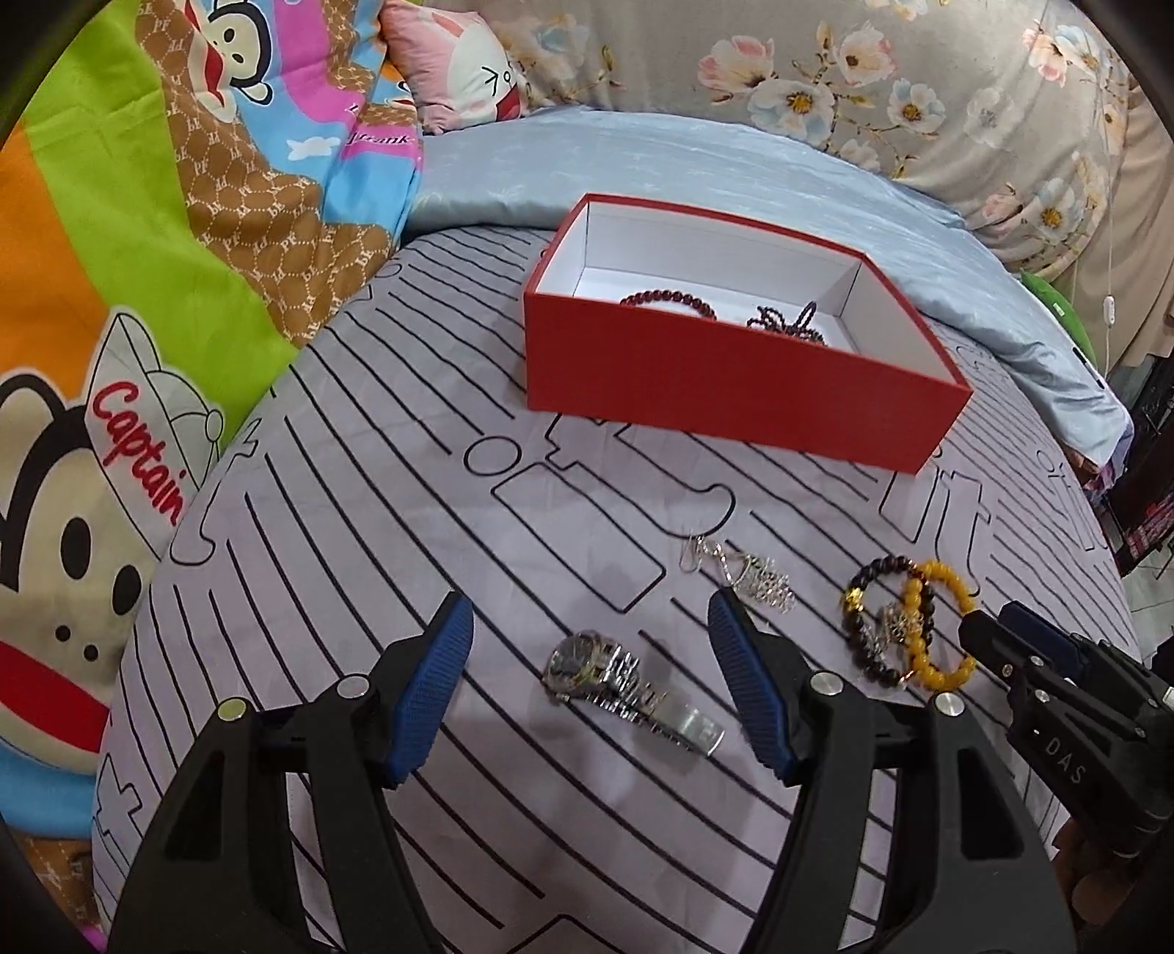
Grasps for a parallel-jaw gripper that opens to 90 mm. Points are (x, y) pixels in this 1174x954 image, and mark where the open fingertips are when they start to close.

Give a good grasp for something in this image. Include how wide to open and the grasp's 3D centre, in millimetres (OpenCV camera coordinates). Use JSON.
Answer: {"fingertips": [[609, 740], [654, 641]], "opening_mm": 38, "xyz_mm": [15, 71, 137]}

